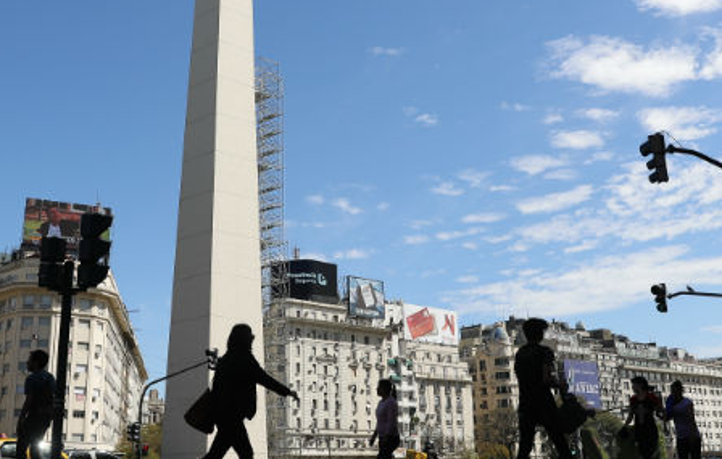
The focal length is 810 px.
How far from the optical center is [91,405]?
8175 cm

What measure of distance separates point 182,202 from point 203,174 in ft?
4.53

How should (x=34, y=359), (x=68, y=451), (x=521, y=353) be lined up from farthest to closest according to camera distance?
(x=68, y=451), (x=34, y=359), (x=521, y=353)

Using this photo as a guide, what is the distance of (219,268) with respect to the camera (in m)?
30.6

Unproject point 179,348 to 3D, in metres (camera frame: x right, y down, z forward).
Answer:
(-6.75, 4.45, 30.91)

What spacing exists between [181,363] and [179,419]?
2064 millimetres

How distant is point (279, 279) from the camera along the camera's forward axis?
249 feet

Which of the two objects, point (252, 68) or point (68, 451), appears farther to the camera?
point (252, 68)

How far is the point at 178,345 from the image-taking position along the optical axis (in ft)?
102

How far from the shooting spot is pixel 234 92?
33.1 m

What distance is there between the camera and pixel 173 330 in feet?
103

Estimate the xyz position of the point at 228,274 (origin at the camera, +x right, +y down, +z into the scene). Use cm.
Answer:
(-496, 168, 3080)

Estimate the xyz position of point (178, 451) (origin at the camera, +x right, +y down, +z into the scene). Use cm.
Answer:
(-653, 795, 2969)

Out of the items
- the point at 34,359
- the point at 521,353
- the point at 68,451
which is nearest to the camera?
the point at 521,353

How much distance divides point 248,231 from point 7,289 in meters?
59.1

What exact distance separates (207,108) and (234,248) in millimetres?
5862

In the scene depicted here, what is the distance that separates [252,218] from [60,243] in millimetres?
22986

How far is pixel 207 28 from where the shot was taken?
112 ft

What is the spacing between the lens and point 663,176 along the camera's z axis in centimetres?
1421

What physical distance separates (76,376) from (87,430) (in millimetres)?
5409

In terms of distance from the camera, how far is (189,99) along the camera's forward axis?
110 ft

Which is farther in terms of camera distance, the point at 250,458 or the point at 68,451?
the point at 68,451
